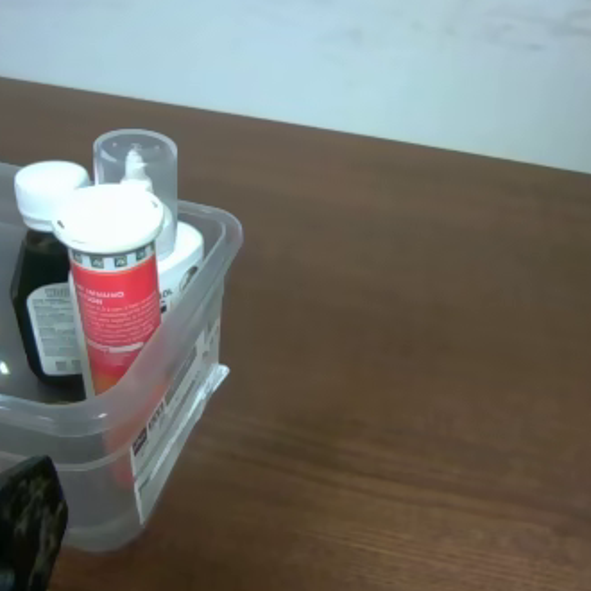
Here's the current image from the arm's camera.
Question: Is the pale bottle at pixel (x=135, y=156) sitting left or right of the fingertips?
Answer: Left, no doubt.

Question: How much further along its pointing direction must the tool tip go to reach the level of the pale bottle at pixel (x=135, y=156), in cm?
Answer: 14.0 cm.

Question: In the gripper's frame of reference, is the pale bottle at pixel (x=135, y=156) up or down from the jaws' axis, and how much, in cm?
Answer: Shift 2.2 cm up to line up.

